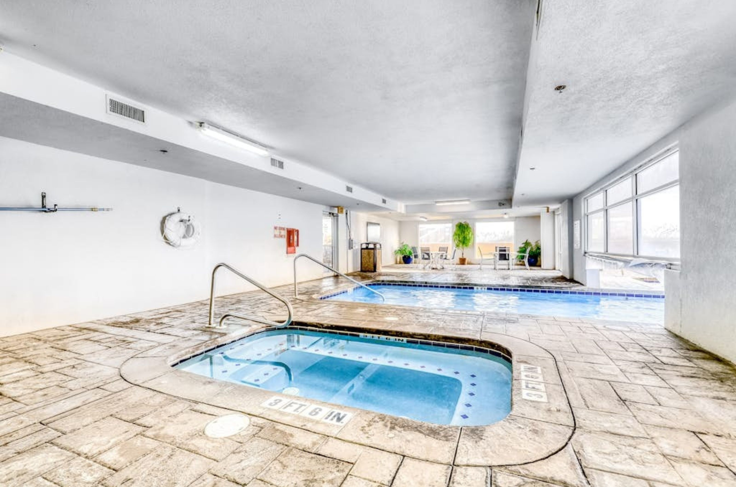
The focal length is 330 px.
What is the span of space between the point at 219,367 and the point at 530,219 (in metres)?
14.6

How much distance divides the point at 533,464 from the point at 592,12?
217 centimetres

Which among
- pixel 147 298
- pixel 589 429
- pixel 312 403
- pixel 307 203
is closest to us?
pixel 589 429

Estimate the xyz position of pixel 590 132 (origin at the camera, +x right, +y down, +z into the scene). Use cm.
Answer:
(238, -119, 352)

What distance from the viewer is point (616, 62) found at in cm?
212

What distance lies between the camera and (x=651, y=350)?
302 centimetres

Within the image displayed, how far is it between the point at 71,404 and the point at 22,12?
254 cm

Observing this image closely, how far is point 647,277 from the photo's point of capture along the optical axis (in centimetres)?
937

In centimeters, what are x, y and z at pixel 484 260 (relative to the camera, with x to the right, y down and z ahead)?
(542, 78, 1530)

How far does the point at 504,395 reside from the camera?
2691 millimetres

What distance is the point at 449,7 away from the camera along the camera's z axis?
6.93ft

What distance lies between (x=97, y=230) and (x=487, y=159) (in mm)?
6151

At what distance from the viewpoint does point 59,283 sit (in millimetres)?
4098

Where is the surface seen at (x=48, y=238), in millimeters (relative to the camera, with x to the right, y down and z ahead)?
(-3864, -65, 4000)

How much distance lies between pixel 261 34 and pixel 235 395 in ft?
8.25

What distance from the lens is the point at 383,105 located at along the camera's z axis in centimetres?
361

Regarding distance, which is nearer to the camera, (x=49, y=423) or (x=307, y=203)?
(x=49, y=423)

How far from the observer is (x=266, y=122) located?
4035mm

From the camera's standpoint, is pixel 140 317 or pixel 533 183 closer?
pixel 140 317

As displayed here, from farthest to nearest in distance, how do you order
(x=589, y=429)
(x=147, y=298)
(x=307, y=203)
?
(x=307, y=203) > (x=147, y=298) > (x=589, y=429)

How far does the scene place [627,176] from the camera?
5.05 metres

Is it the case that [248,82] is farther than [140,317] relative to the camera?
No

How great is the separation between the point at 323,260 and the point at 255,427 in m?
8.44
